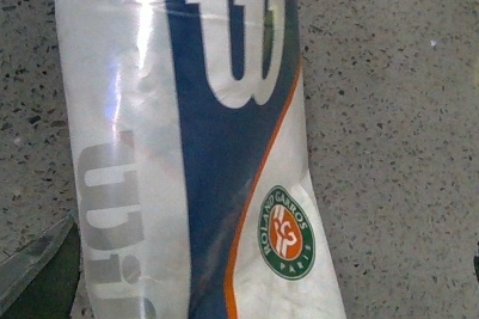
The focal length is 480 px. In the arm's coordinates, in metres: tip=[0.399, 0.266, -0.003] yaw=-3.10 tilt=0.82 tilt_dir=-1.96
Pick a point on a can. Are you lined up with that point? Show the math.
Can: pixel (209, 194)
Going straight down, the gripper lands at: (225, 231)
Error right in the image ≈ -0.007 m
Error up in the image ≈ 0.008 m
Image right, in the arm's axes = (cos(yaw), sin(yaw)) = (cos(-3.10), sin(-3.10)) = (-0.999, -0.042)
Image up, in the arm's axes = (-sin(yaw), cos(yaw)) = (0.042, -0.999)
Move = error right · image right + error up · image up = -0.007 · (-0.999, -0.042) + 0.008 · (0.042, -0.999) = (0.007, -0.008) m
Target = tip + move = (0.399, 0.266) + (0.007, -0.008) = (0.406, 0.258) m
Distance to move = √(0.007² + (-0.008)²) = 0.011 m
Lined up (within 0.02 m)? 0.011 < 0.02, so yes
